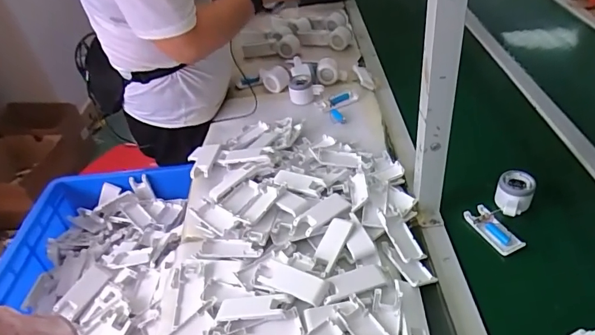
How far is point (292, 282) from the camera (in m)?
0.615
